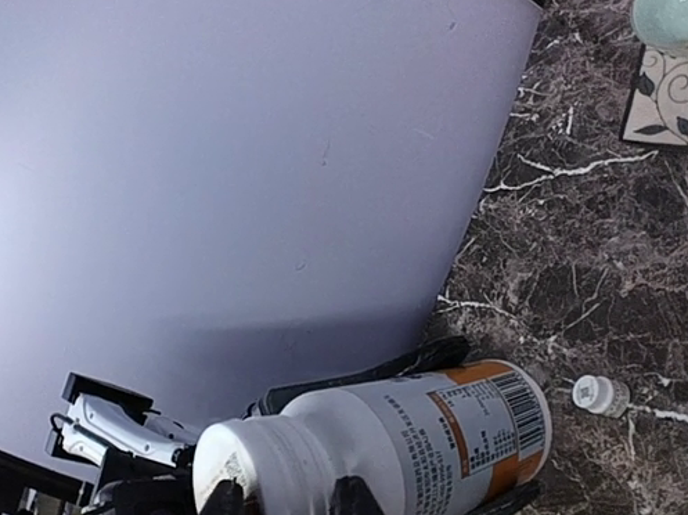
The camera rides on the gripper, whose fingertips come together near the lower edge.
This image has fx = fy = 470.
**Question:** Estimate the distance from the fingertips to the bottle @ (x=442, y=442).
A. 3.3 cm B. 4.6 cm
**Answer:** B. 4.6 cm

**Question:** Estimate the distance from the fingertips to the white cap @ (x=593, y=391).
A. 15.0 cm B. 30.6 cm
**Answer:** B. 30.6 cm

